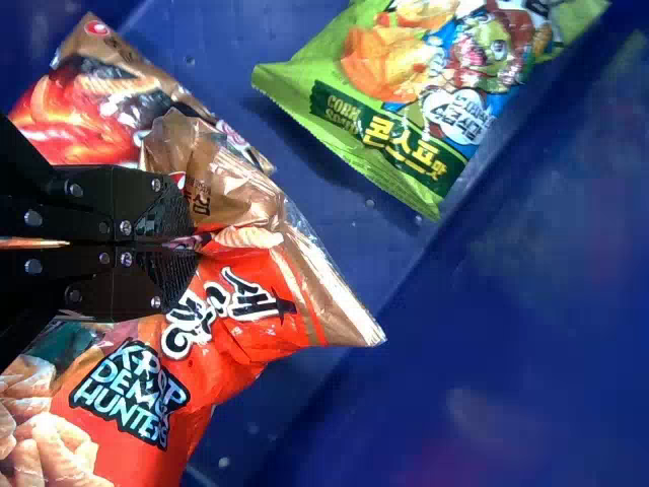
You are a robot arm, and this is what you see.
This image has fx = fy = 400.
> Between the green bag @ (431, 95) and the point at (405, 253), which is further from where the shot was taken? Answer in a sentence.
The point at (405, 253) is further away.
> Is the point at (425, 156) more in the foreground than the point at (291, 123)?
yes
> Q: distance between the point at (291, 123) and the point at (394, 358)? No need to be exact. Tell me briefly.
About 20 cm.
